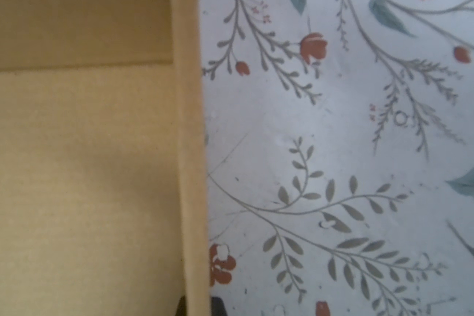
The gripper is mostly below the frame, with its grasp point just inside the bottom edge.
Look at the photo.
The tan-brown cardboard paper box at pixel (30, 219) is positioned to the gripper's left.
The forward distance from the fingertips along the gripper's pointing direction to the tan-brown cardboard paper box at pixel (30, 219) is 0.6 inches.
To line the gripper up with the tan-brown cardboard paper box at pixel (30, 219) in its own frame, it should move 2.7 inches left and 1.2 inches up.
